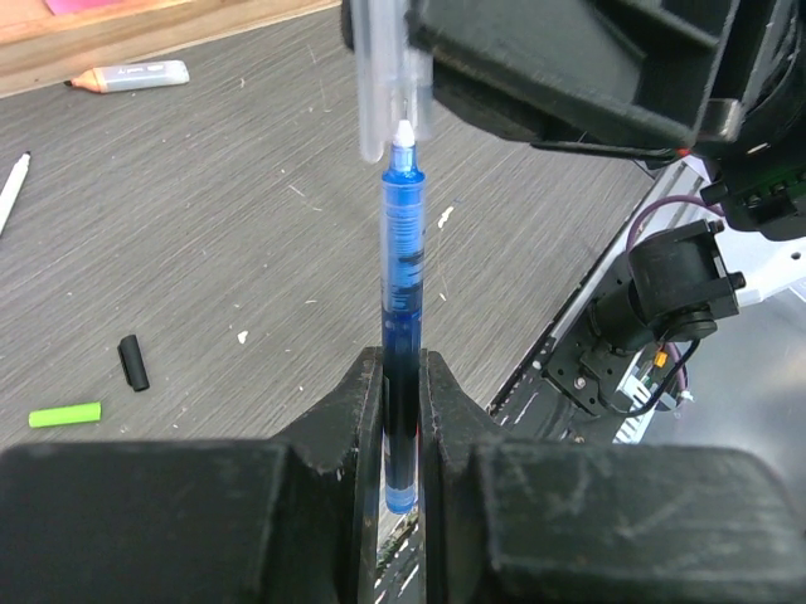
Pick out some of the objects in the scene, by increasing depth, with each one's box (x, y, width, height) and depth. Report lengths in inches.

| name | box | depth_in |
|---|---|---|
| green marker cap | [29, 401, 72, 27] | 13.1 |
| black pen cap | [118, 335, 32, 56] | 14.1 |
| white marker | [0, 152, 30, 82] | 15.2 |
| wooden tray | [0, 0, 339, 97] | 15.9 |
| white glue pen | [65, 60, 124, 33] | 17.4 |

